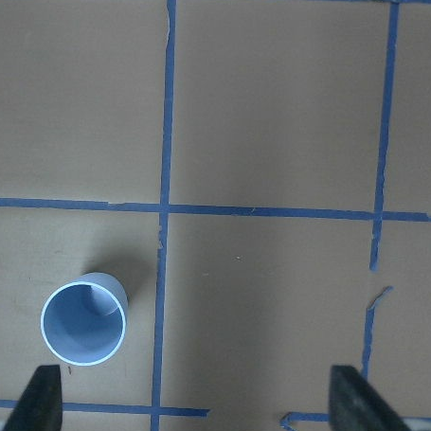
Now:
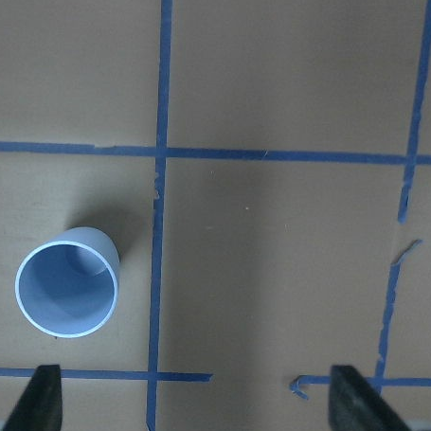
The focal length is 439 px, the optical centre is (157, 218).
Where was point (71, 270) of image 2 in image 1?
[85, 310]
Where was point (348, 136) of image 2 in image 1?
[322, 196]
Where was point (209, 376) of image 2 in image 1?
[207, 411]
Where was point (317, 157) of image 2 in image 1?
[297, 214]
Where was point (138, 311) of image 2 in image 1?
[144, 348]
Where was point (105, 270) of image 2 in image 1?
[116, 310]
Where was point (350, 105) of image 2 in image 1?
[323, 170]
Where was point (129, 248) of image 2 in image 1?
[136, 292]
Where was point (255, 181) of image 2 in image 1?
[244, 234]
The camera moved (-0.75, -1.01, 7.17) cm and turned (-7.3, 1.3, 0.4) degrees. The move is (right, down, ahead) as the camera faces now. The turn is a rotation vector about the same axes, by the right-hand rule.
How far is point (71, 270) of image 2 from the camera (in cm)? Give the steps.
Match in image 1: (85, 310)
Lens distortion: small
Without the rotation = (85, 310) rotated by (7.3, -1.3, -0.4) degrees = (77, 254)
Shift in y = 254 - 270 = -16 px
Pixels from centre = 254 - 218 = 36 px
Depth = (focal length * move down - pixels from centre * move ahead) / shift = (439 * (-1.01) - 36 * 7.17) / (-16) = (-443.39 - 258.12) / (-16) = -701.51 / (-16) = 43.8 cm
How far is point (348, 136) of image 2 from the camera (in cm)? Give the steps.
Match in image 1: (322, 196)
Lens distortion: small
Without the rotation = (322, 196) rotated by (7.3, -1.3, -0.4) degrees = (313, 139)
Shift in x = 313 - 348 = -35 px
Pixels from centre = 313 - 157 = 156 px
Depth = (focal length * move right - pixels from centre * move ahead) / shift = (439 * (-0.75) - 156 * 7.17) / (-35) = (-329.25 - 1118.52) / (-35) = -1447.77 / (-35) = 41.4 cm
